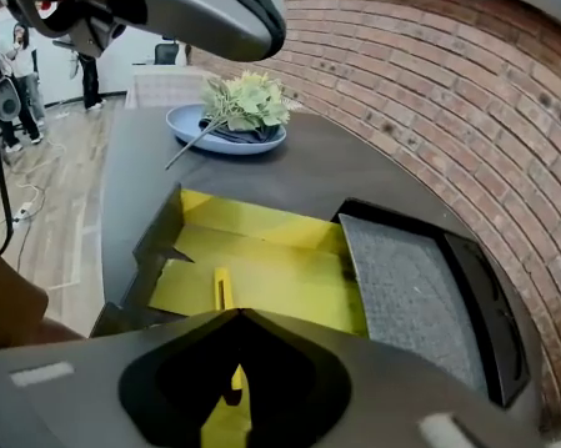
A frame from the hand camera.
For the box located at (x=284, y=273) and the point at (x=111, y=328), how much farther from the camera is the first?
Approximately 11.5 centimetres
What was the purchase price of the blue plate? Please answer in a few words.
Cannot be determined from the photo.
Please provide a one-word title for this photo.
Workspace
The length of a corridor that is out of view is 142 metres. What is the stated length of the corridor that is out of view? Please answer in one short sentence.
The stated length of the corridor is 142 metres.
Which is nearer to us in this shot, the point at (x=285, y=210) or the point at (x=405, y=151)?
The point at (x=285, y=210)
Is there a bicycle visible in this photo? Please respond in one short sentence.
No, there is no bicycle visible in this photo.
Find the distance between the point at (x=161, y=89) and the camera.
Approximately 97.1 centimetres
